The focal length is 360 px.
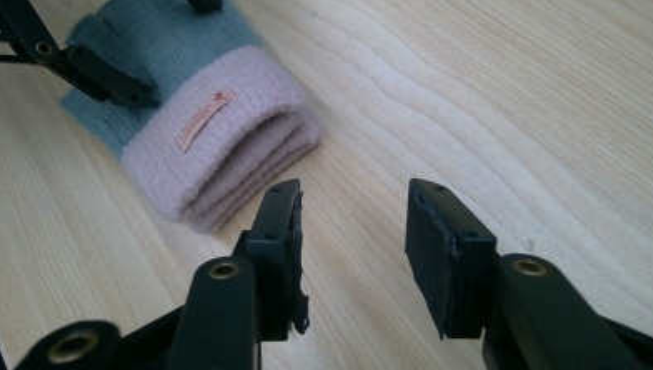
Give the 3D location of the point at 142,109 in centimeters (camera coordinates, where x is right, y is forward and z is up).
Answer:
(-9.8, 19.0, 4.0)

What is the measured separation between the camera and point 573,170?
0.530ft

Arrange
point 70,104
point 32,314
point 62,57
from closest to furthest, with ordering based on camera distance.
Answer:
1. point 62,57
2. point 32,314
3. point 70,104

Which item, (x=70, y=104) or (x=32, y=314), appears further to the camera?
(x=70, y=104)

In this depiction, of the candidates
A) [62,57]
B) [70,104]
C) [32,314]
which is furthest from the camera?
[70,104]

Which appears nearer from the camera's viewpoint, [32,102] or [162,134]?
[162,134]

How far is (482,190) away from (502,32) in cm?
8.8

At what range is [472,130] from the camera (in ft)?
0.57

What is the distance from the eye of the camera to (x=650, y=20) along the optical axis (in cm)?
17.9

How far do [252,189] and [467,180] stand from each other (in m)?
0.10

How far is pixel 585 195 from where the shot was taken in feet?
0.52

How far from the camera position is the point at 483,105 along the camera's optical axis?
0.18 m

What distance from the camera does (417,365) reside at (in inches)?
5.76

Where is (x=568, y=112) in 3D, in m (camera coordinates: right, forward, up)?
(0.114, 0.170, 0.034)

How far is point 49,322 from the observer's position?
0.17m

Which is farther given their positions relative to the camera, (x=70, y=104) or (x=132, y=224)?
(x=70, y=104)

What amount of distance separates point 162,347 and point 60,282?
0.16 m

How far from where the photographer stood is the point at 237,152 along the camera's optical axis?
0.514ft

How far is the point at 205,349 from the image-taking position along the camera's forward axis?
51mm

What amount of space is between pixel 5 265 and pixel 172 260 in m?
0.09

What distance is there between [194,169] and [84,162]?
0.315ft

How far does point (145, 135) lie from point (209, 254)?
62 millimetres

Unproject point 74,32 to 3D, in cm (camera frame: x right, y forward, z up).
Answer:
(-14.8, 20.9, 9.0)
